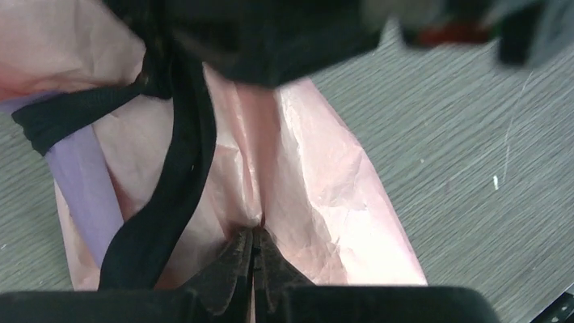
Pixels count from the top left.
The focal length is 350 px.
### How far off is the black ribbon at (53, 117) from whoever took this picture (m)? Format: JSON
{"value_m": 0.130}

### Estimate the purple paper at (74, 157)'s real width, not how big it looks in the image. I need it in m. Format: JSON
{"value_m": 0.018}

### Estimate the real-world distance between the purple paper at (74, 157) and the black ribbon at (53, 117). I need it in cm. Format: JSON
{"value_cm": 1.6}

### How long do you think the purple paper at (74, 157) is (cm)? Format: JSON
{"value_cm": 4.2}

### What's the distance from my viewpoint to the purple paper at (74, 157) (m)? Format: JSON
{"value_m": 0.132}

